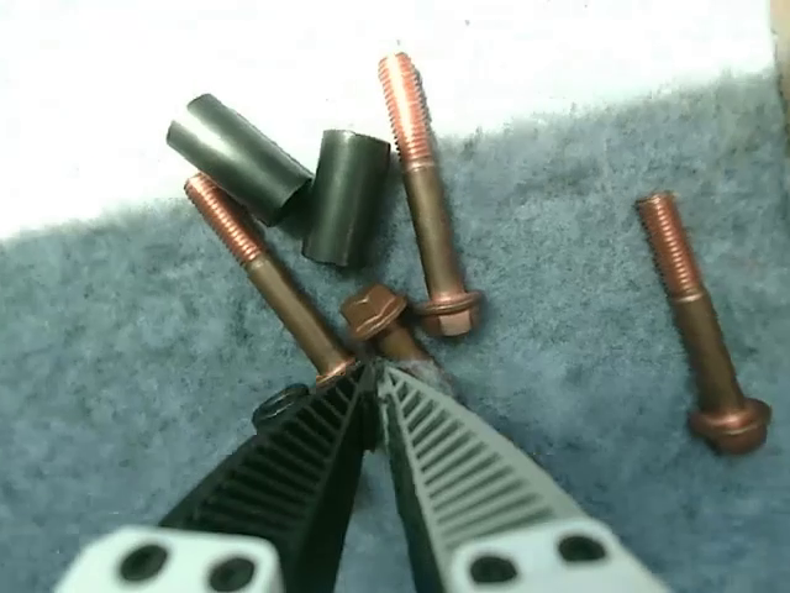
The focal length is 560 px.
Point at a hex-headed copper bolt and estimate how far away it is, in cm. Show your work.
Location: (731, 420)
Edges: (647, 234), (745, 451)
Apparent size = √((745 - 647)² + (451 - 234)²) = 238 px
Real size ≈ 6.6 cm
Depth = focal length · real size / apparent size = 560 · 6.6 / 238 = 15.5 cm
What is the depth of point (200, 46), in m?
0.15
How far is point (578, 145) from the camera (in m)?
0.15
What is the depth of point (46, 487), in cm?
16.4
